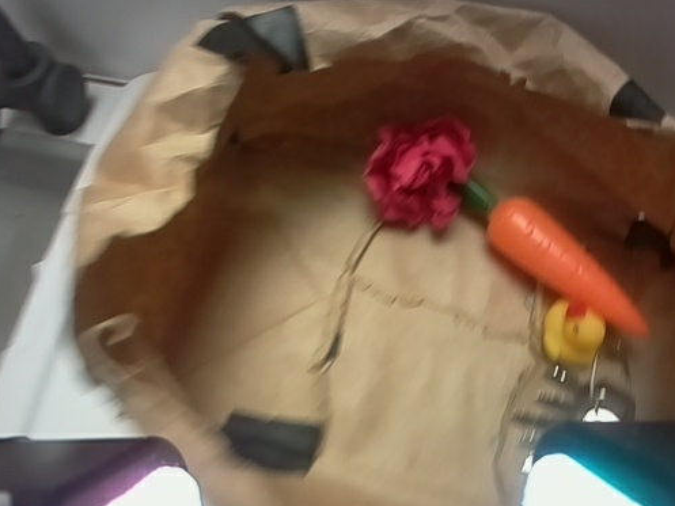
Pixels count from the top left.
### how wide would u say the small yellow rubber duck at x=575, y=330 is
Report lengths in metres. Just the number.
0.029

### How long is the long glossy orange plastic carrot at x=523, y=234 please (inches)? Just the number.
3.9

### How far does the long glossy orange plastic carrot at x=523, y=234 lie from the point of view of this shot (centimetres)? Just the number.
22.4

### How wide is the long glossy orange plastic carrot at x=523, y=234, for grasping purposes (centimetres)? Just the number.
2.4

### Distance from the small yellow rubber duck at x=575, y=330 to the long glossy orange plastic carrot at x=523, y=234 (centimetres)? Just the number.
5.5

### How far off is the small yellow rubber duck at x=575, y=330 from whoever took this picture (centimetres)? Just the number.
22.0

